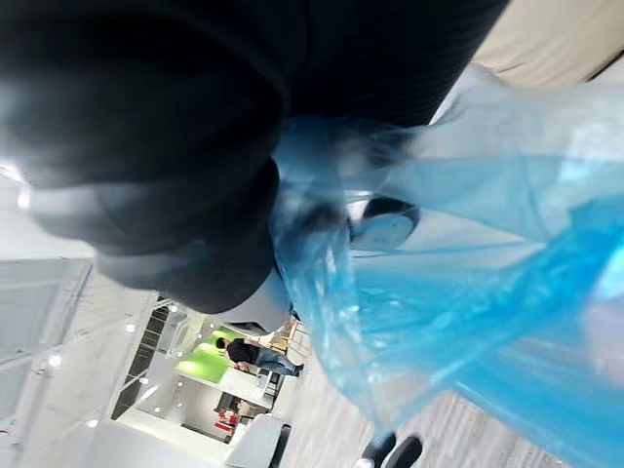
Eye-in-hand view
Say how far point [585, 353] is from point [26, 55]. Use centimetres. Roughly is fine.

Just about 25 cm.

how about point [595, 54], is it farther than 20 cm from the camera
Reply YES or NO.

YES

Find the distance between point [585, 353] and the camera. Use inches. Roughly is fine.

About 6 in.

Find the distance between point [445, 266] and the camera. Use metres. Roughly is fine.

Depth: 0.17 m.

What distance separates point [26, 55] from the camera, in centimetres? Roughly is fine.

Estimated at 3 cm.

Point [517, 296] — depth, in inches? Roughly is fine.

The depth is 7 in.

